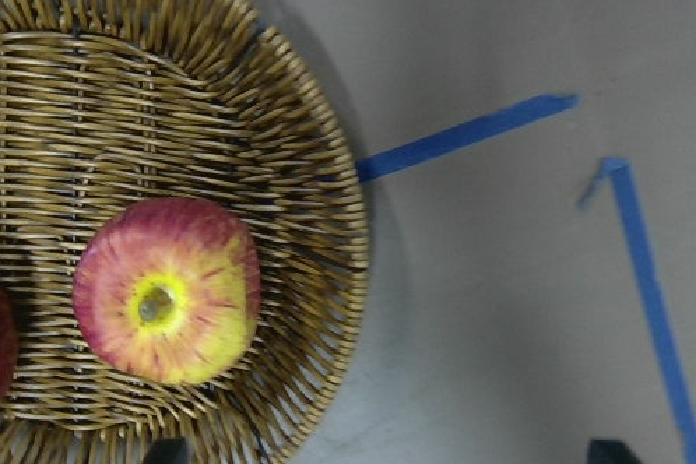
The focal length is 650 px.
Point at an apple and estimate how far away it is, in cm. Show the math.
Position in the image: (168, 273)
Endpoints: (73, 290), (259, 290)
Size in the image = 259 − 73 = 186 px
Physical size ≈ 6.9 cm
Distance = focal length × physical size ÷ size in the image = 650 × 6.9 ÷ 186 = 24.1 cm
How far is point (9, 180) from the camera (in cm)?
27.3
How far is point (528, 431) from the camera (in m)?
0.285
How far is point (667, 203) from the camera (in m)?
0.266
